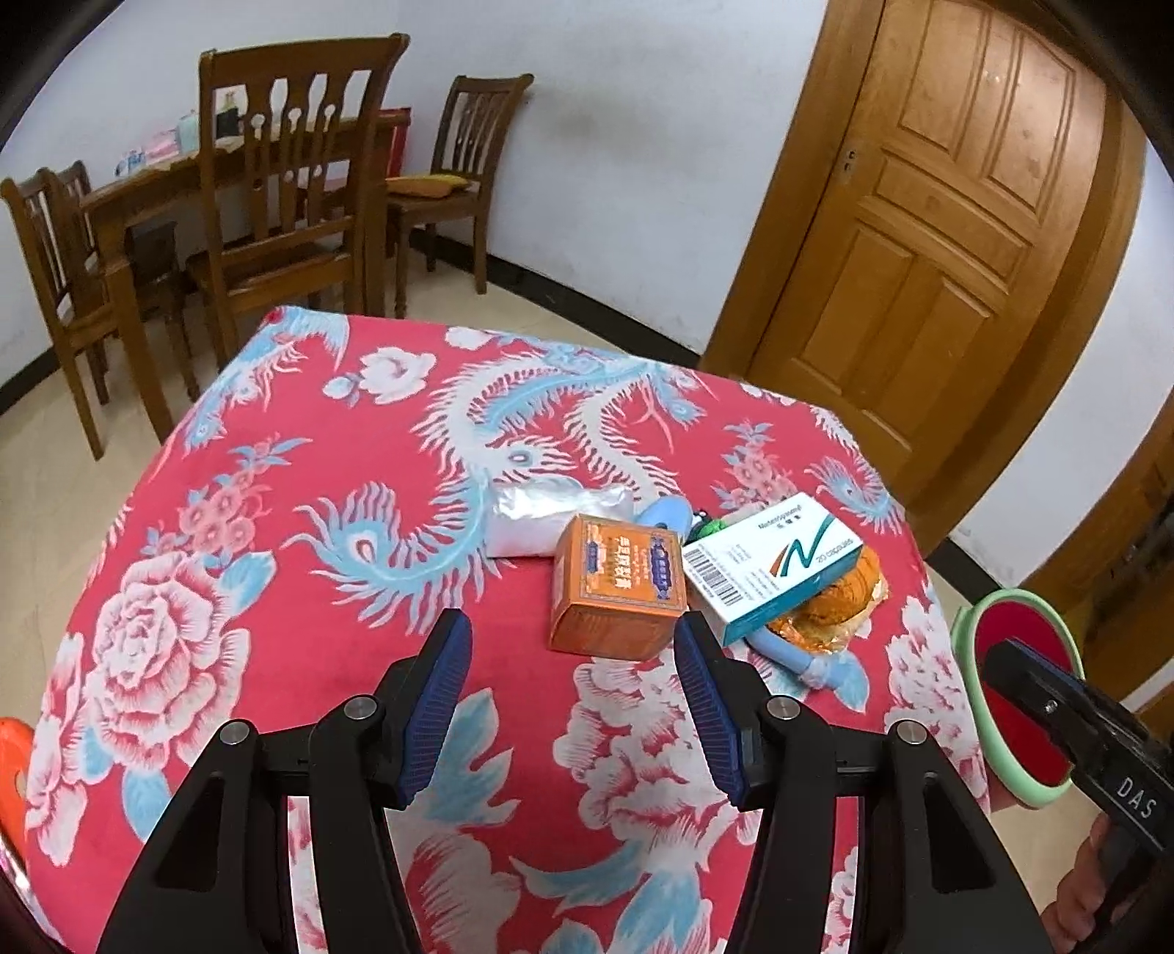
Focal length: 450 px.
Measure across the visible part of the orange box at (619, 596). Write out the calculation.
Actual span ≈ 6.0 cm
Opposite edges: (612, 658), (628, 523)
Span in the image = √((628 - 612)² + (658 - 523)²) = 136 px
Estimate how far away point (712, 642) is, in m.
0.10
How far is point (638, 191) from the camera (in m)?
1.18
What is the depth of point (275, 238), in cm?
64.7
